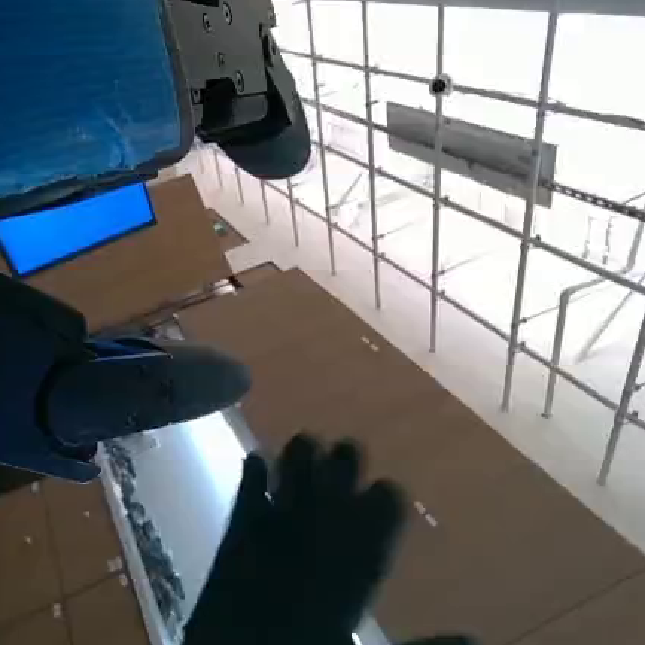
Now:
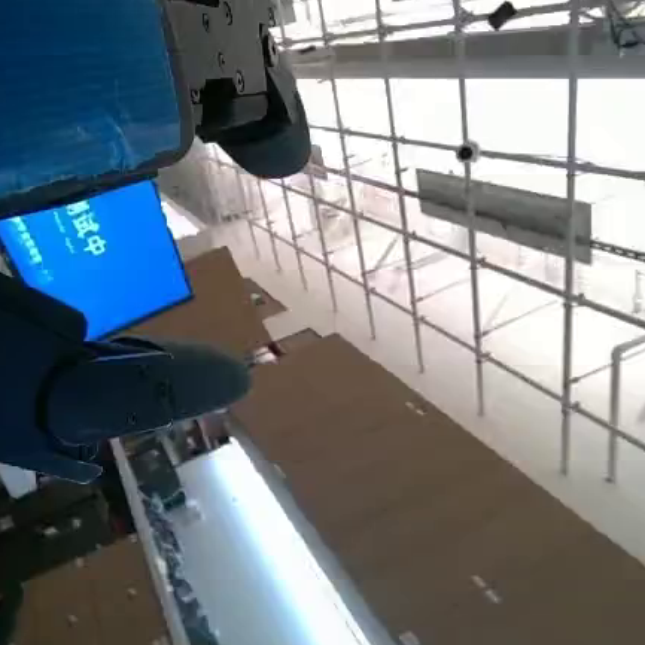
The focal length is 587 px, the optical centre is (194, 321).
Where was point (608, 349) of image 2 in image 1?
[557, 291]
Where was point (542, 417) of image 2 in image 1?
[489, 355]
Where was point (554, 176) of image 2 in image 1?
[525, 115]
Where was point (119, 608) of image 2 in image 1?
[75, 530]
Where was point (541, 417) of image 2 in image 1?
[488, 355]
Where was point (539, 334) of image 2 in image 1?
[494, 274]
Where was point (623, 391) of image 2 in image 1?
[566, 331]
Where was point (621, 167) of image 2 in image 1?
[592, 109]
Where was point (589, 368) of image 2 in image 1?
[537, 309]
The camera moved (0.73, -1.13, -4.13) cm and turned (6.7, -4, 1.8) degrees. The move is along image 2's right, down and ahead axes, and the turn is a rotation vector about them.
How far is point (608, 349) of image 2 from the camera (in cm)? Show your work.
Match in image 1: (557, 291)
Lens distortion: small
Without the rotation = (557, 291) rotated by (-6.7, 4, -1.8) degrees = (616, 347)
Disparity in x = 616 - 608 = 8 px, too small to triangulate
Estimated depth: about 270.1 cm
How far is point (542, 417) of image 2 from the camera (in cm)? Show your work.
Match in image 1: (489, 355)
Lens distortion: small
Without the rotation = (489, 355) rotated by (-6.7, 4, -1.8) degrees = (549, 417)
Disparity in x = 549 - 542 = 7 px, too small to triangulate
Estimated depth: about 302.9 cm
